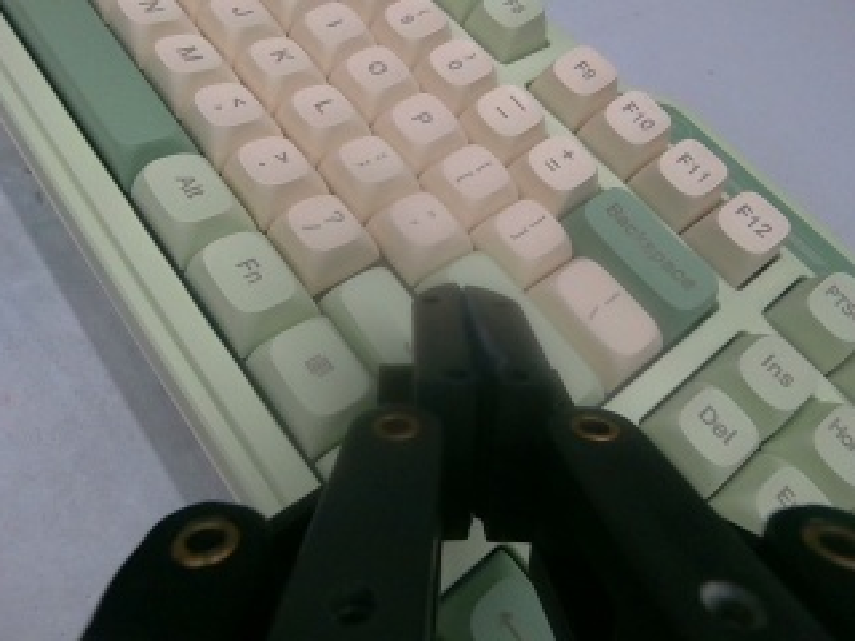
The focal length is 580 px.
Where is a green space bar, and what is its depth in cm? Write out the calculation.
Location: (132, 129)
Edge pixels: (61, 100), (126, 56)
Size in pixels = sqrt((126 - 61)**2 + (100 - 56)**2) = 78 px
Real size ~ 1.7 cm
Depth = focal length * real size / size in pixels = 580 * 1.7 / 78 = 12.6 cm
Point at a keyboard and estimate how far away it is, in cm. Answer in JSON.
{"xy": [305, 158], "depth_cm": 13.2}
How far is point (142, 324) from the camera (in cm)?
11.1
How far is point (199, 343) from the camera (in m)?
0.109
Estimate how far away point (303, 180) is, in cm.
12.3
